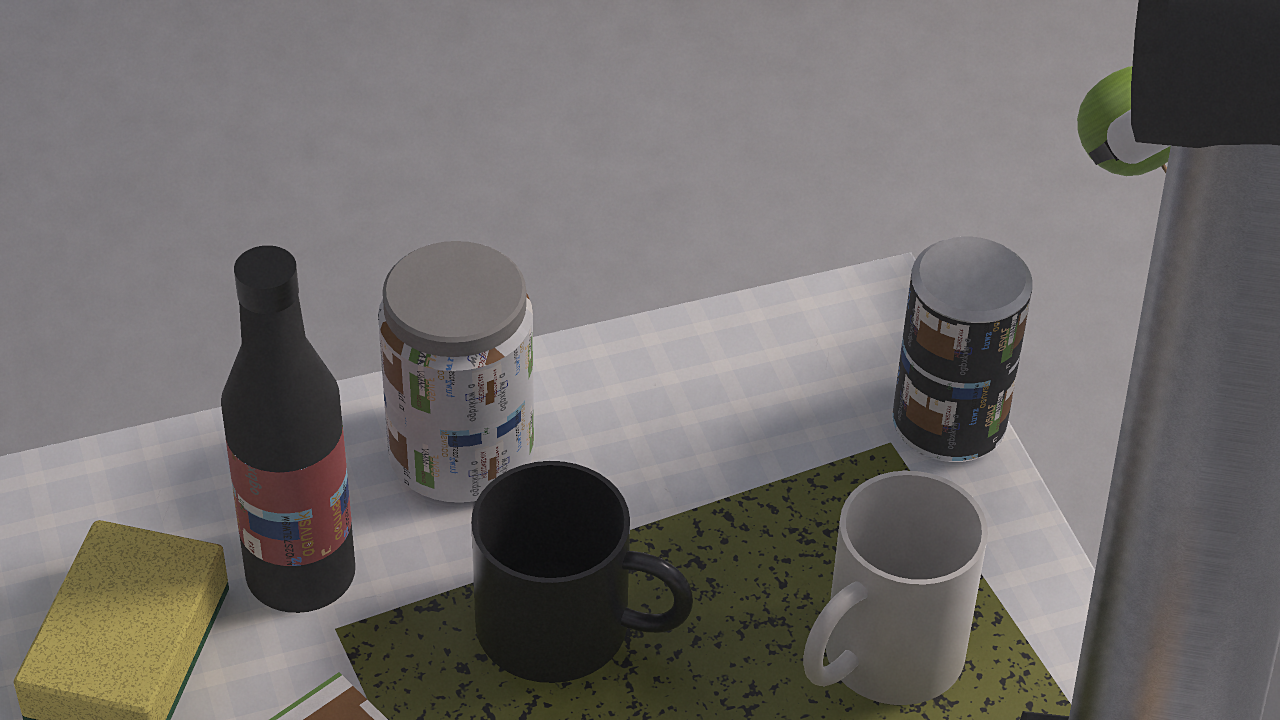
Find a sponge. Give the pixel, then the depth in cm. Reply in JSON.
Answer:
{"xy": [123, 627], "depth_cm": 134.8}

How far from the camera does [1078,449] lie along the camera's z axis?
2381mm

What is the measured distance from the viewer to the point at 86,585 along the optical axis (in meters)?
1.366

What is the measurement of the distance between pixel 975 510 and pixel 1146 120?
39.9cm

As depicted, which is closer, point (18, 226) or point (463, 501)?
point (463, 501)

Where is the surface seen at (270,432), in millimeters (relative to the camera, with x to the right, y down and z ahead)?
(-184, 36, 1300)

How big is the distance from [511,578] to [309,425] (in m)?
0.128

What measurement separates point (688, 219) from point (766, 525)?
1153mm

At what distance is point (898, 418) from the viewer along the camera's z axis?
1488 mm

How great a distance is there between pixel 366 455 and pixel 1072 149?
1.352 metres

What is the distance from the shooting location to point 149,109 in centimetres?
267.6

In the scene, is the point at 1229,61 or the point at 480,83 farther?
the point at 480,83

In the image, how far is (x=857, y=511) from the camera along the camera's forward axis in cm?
134.7

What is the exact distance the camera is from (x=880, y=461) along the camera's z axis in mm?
1485

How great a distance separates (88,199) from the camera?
2.582 m

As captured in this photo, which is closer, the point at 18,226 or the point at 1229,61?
the point at 1229,61

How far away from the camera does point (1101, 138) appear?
1.490 metres

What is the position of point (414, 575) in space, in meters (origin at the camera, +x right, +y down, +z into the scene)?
(-0.123, 0.117, 1.422)

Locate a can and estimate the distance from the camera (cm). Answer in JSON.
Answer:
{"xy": [961, 348], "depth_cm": 141.4}
